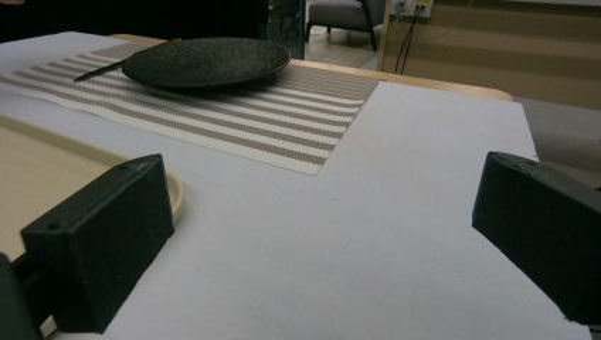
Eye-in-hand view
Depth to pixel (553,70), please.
That's 124.4 centimeters.

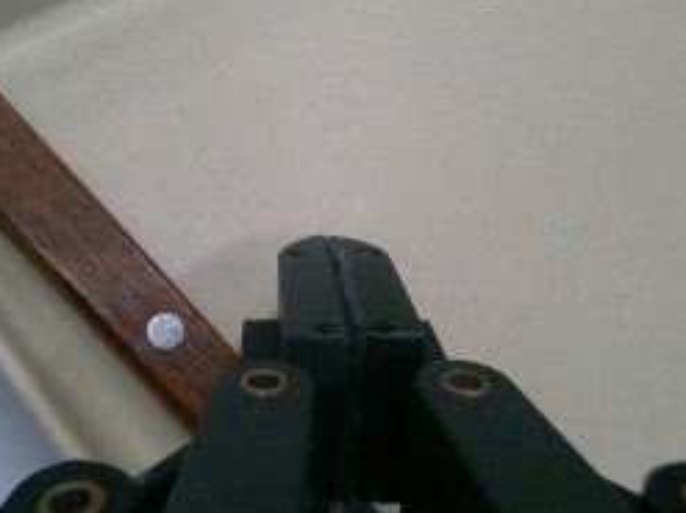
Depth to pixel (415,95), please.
That's 14.5 centimeters.

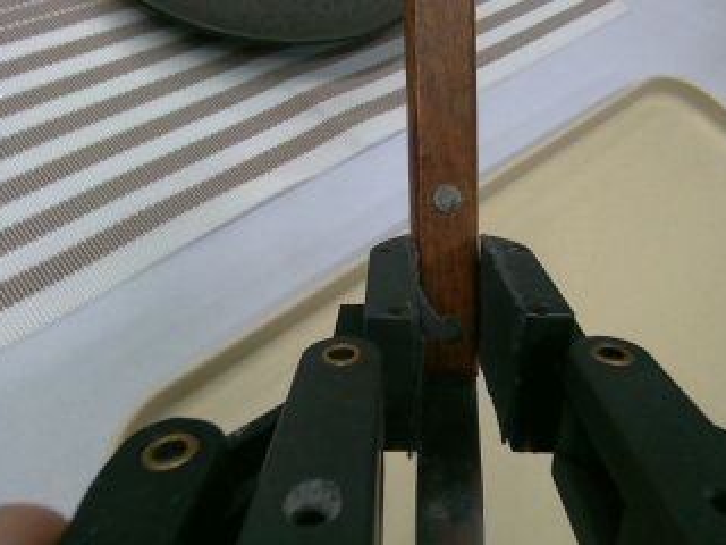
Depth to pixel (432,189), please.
That's 9.2 centimeters.

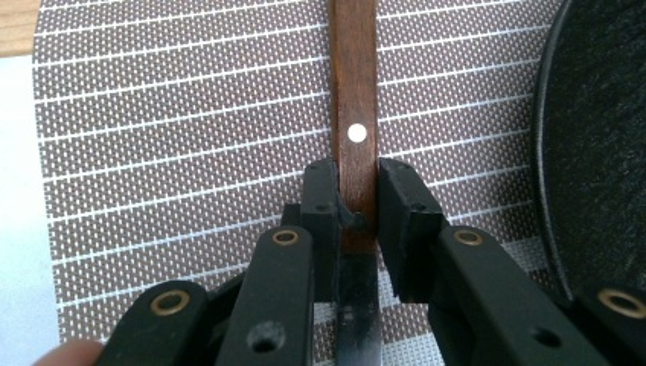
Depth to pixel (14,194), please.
That's 10.2 centimeters.

